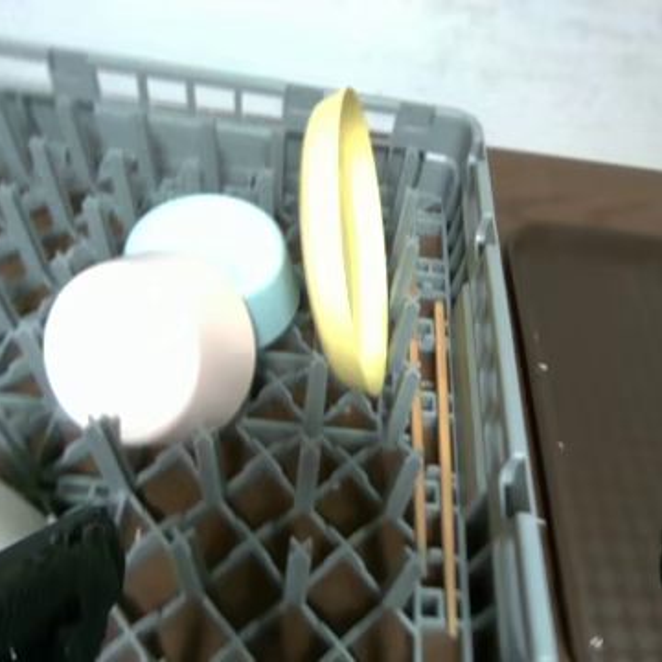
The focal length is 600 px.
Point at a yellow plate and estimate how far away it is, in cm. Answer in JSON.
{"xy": [342, 249], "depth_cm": 28.8}
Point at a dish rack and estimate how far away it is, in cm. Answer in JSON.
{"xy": [311, 502], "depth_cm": 36.3}
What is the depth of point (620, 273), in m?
0.56
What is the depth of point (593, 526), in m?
0.40
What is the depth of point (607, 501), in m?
0.41
